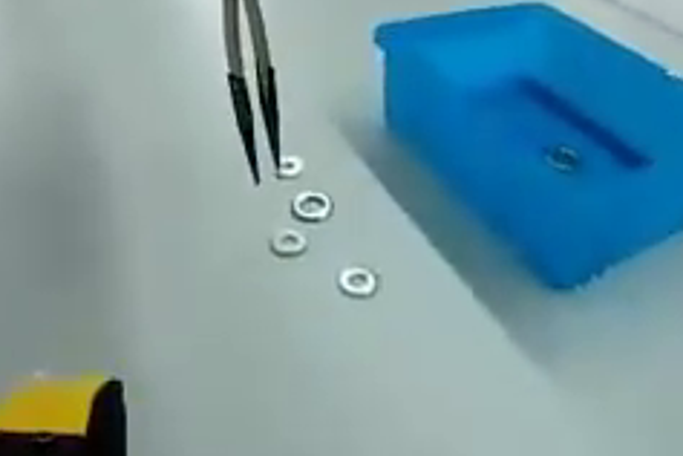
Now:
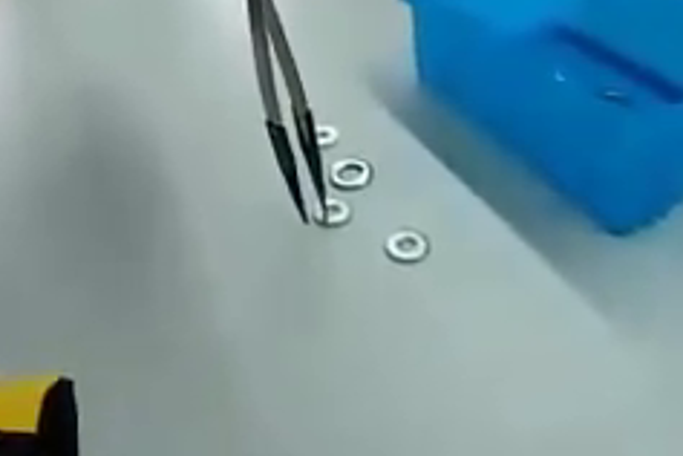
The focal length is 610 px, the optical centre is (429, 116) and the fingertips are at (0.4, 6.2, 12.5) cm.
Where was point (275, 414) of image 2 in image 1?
[221, 429]
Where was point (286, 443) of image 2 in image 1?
out of view
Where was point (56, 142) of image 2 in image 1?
[32, 138]
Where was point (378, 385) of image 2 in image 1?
[320, 411]
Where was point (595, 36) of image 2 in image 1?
[559, 92]
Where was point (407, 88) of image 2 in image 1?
[374, 128]
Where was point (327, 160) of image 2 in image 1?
[289, 185]
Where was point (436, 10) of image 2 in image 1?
[407, 57]
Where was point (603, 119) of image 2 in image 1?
[555, 179]
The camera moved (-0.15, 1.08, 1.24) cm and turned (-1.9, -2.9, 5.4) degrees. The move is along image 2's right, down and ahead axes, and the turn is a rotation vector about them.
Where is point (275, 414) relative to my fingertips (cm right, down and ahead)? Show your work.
Same point in image 1: (221, 429)
Lens distortion: too large to triangulate
Depth ≈ 16.1 cm
Right of the camera ≈ -4.6 cm
Down from the camera ≈ 8.8 cm
Offset = (right, down, depth) - fingertips = (-4.6, 8.8, 16.1) - (0.4, 6.2, 12.5) = (-5.0, 2.6, 3.6) cm
Is that point where the fingertips would close? no
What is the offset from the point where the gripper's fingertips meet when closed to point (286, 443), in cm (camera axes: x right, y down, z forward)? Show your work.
Same point in image 1: out of view, so can't triangulate
Depth ≈ 15.2 cm
Right of the camera ≈ -4.0 cm
Down from the camera ≈ 9.3 cm
Offset = (right, down, depth) - fingertips = (-4.0, 9.3, 15.2) - (0.4, 6.2, 12.5) = (-4.4, 3.1, 2.7) cm
Is that point where the fingertips would close? no
